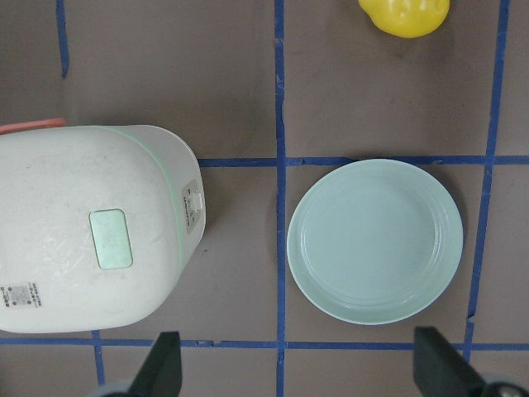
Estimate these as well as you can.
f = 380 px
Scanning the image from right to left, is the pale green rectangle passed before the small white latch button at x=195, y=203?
no
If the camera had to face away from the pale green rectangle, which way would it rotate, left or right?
right
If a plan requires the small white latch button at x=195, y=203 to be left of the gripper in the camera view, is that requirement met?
yes
